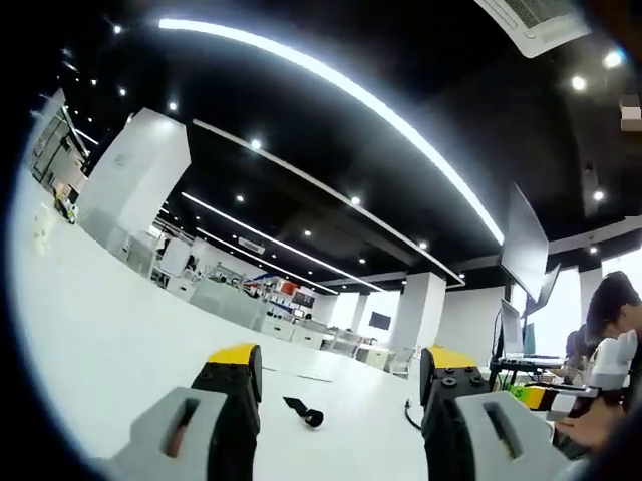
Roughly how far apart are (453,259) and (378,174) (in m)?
2.584

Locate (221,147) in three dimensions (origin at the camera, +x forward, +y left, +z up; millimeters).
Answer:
(2930, 1985, 1677)

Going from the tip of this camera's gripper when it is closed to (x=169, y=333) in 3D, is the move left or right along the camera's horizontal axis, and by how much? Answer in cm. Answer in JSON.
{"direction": "left", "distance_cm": 36.7}

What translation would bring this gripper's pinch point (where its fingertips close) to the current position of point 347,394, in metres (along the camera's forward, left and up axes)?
(0.293, -0.027, -0.307)

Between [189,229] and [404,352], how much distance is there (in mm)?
5991

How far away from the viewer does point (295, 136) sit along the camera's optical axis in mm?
2522

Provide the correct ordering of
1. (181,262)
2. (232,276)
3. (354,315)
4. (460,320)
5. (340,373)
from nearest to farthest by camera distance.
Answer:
(340,373), (181,262), (460,320), (232,276), (354,315)

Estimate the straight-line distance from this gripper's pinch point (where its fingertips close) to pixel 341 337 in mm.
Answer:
2698

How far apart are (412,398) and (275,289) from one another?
507.3 cm

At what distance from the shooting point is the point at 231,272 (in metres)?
4.948

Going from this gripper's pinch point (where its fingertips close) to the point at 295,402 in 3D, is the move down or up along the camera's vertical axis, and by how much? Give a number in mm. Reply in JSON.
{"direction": "down", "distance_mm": 218}

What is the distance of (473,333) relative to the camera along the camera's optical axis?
3815 mm

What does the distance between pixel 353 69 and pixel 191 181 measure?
4.465 metres

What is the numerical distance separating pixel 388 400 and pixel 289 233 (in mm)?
4967

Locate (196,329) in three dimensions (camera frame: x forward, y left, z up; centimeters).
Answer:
(48.3, 41.4, -24.4)

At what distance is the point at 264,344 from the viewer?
0.737 m

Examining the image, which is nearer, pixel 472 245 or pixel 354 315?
pixel 472 245

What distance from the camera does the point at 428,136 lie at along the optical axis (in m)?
1.935

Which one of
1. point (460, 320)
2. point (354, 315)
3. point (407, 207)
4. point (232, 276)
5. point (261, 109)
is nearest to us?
point (261, 109)

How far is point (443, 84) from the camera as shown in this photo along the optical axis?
52.77 inches

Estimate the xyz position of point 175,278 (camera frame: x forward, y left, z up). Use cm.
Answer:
(178.0, 176.5, -34.9)

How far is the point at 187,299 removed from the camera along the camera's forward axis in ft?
5.966

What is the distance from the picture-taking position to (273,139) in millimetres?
2641

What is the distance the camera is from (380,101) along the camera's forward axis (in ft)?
4.536

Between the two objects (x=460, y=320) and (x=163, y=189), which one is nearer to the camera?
(x=163, y=189)

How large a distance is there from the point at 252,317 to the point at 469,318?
4937mm

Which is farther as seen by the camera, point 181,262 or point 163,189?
point 163,189
